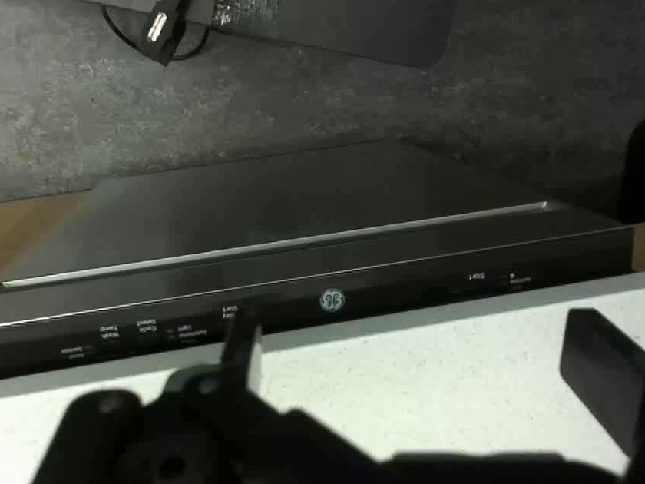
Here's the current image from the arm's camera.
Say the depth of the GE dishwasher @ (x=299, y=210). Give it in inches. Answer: Somewhere near 26.9 inches.
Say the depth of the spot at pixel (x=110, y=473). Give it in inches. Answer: Somewhere near 3.5 inches.
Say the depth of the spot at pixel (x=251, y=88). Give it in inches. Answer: Somewhere near 46.4 inches.
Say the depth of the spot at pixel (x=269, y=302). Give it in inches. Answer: Somewhere near 18.2 inches.
